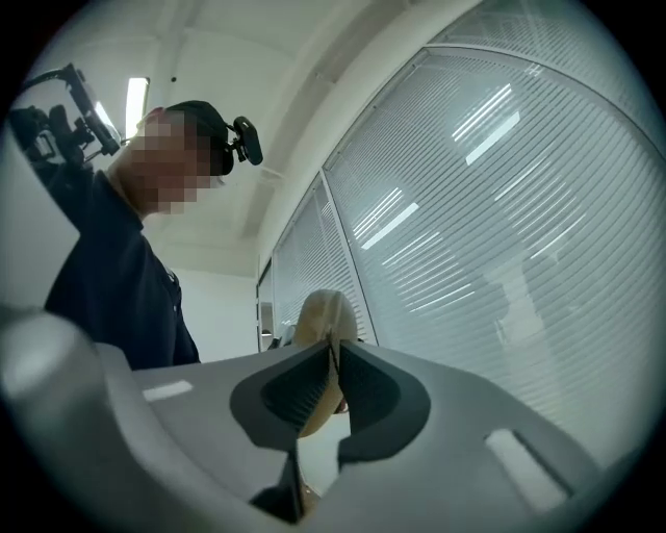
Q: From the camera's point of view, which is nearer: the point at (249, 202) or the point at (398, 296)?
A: point at (398, 296)
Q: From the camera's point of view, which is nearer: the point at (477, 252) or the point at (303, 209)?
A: point at (477, 252)
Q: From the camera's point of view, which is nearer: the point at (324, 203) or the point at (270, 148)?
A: point at (324, 203)
